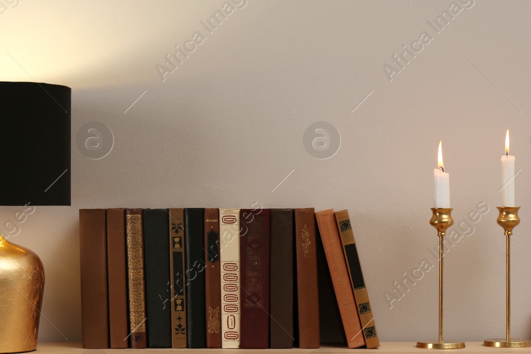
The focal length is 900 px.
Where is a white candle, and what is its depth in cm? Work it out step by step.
Position in the image: (507, 175)
Edge pixels: (506, 130), (508, 205)
Apparent span = √((508 - 506)² + (205 - 130)²) = 75 px
True span ≈ 11.3 cm
Distance = focal length · true span / apparent span = 900 · 11.3 / 75 = 135.6 cm
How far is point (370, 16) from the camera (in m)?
1.451
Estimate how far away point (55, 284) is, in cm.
145.8
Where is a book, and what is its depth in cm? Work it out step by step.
Position in the image: (196, 278)
Edge pixels: (194, 208), (196, 348)
Apparent span = √((196 - 194)² + (348 - 208)²) = 140 px
True span ≈ 21.0 cm
Distance = focal length · true span / apparent span = 900 · 21.0 / 140 = 135.0 cm
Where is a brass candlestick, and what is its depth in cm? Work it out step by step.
Position in the image: (440, 228)
Edge pixels: (440, 208), (440, 348)
Apparent span = 348 - 208 = 140 px
True span ≈ 21.1 cm
Distance = focal length · true span / apparent span = 900 · 21.1 / 140 = 135.6 cm
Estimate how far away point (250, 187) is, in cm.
145.4
